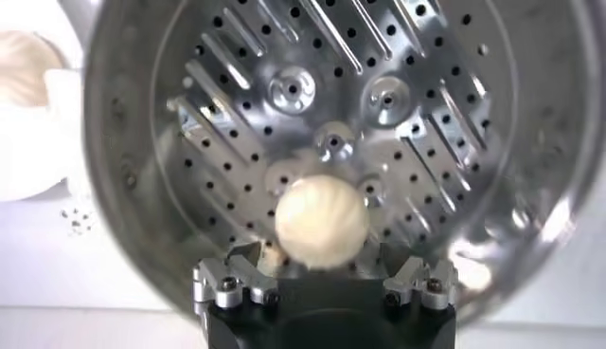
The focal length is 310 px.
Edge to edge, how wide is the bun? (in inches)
roughly 2.8 inches
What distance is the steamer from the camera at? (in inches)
Roughly 8.7 inches.
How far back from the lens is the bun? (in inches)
Looks like 9.0 inches.
